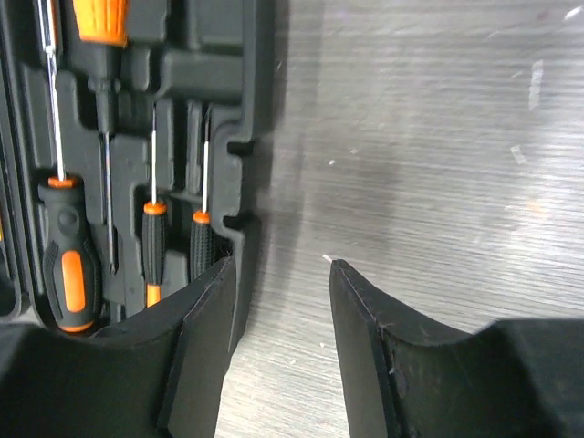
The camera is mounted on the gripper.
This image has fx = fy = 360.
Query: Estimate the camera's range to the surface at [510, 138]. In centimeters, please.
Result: 14.6 cm
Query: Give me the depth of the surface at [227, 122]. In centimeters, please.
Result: 15.9 cm
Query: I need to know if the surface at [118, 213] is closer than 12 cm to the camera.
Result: no
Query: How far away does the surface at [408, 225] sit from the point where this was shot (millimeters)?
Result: 169 mm
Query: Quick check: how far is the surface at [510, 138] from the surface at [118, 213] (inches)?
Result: 7.5 in
